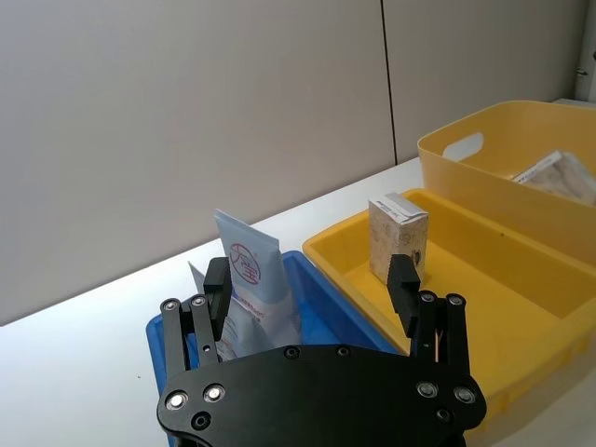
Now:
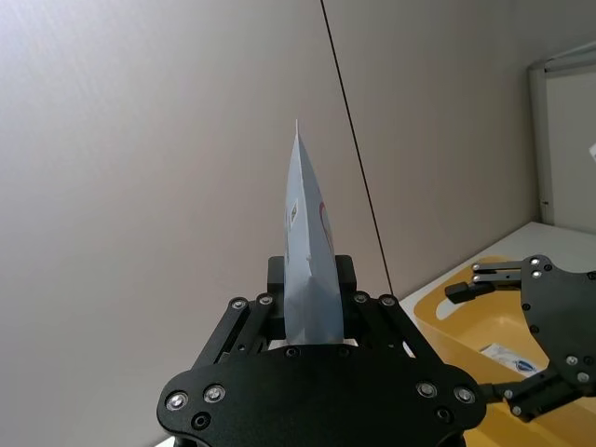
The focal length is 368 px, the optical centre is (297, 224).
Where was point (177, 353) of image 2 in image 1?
[156, 171]
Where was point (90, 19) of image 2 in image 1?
out of view
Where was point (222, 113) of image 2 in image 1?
out of view
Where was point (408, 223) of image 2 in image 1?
[424, 70]
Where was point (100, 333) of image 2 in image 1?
[68, 130]
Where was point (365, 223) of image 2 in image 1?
[376, 59]
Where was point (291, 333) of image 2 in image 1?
moved
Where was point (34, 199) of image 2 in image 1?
out of view
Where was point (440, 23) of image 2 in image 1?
out of view
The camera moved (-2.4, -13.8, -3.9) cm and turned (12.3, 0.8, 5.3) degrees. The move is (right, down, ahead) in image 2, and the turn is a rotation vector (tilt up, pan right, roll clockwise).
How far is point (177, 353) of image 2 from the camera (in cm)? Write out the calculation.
In image 1: (156, 171)
Lens distortion: small
With the camera's turn undone = (156, 171) rotated by (-12.3, -0.8, -5.3) degrees = (150, 264)
Disparity in y = 264 - 353 = -89 px
Pixels from centre = 264 - 224 = 40 px
Depth = (focal length · move down - pixels from centre · move ahead) / disparity = (368 · (-13.8) - 40 · (-3.9)) / (-89) = (-5078.4 - (-156)) / (-89) = -4922.4 / (-89) = 55.3 cm
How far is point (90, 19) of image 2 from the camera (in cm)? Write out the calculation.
In image 1: out of view, so can't triangulate
Depth by eye ≈ 41.0 cm
